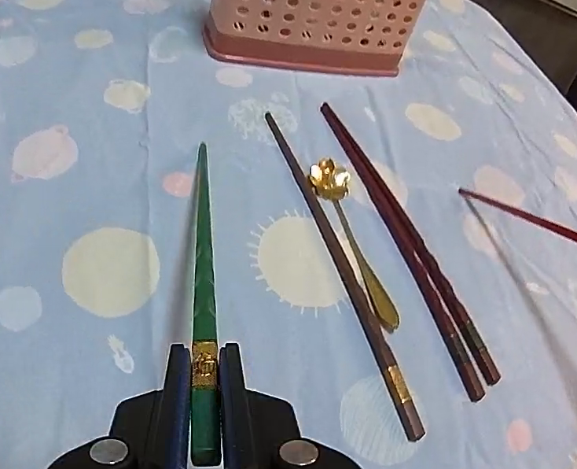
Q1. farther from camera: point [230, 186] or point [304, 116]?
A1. point [304, 116]

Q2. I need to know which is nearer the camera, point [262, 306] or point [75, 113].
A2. point [262, 306]

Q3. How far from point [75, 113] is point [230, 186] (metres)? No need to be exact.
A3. 0.12 m

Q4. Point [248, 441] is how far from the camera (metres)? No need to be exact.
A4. 0.08 m

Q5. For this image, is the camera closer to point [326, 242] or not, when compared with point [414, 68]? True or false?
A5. true

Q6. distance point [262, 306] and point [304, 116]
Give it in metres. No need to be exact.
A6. 0.17 m

